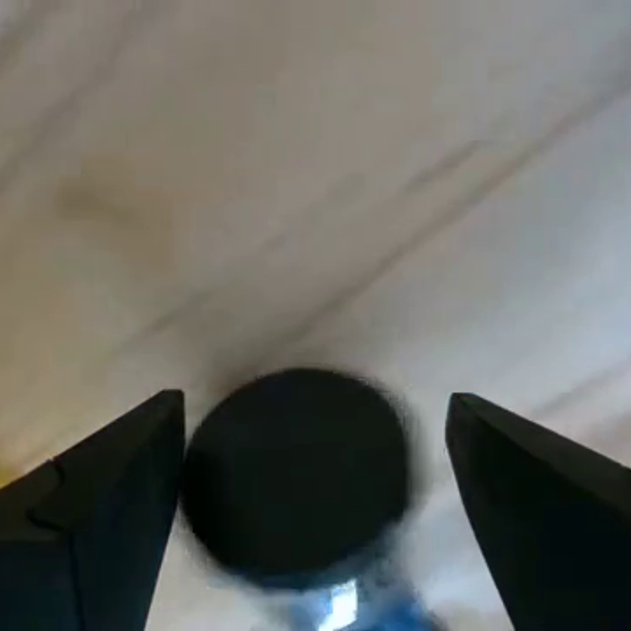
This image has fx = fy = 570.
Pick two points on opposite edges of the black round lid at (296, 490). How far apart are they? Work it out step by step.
Actual span ≈ 4.3 cm
Edge pixels: (296, 370), (296, 588)
Span in the image = 588 − 370 = 218 px
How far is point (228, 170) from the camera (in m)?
0.099
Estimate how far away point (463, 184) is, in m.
0.106
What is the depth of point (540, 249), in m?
0.117
